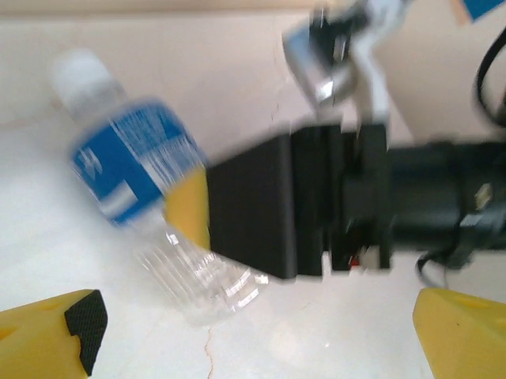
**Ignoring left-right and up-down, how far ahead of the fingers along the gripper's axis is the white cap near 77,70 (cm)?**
Something like 14.9 cm.

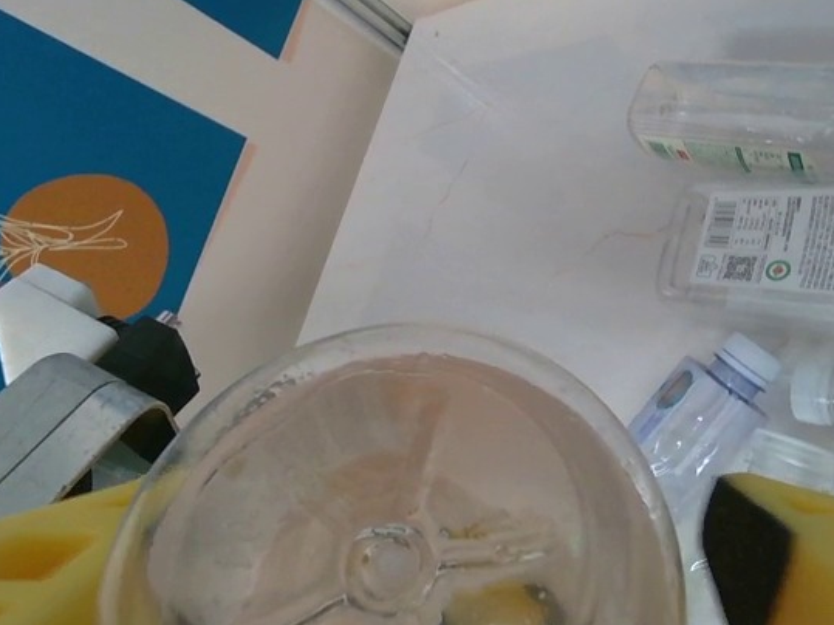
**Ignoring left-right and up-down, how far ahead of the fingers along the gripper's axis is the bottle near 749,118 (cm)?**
Something like 29.4 cm.

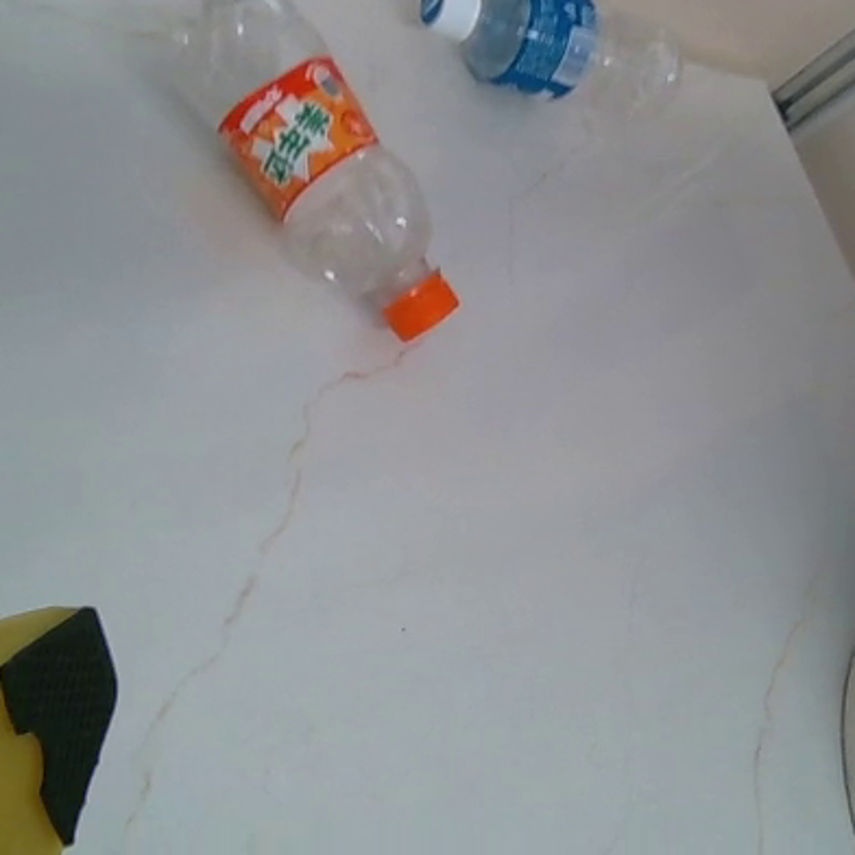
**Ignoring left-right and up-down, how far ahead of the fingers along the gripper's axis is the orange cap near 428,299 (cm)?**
Something like 24.8 cm.

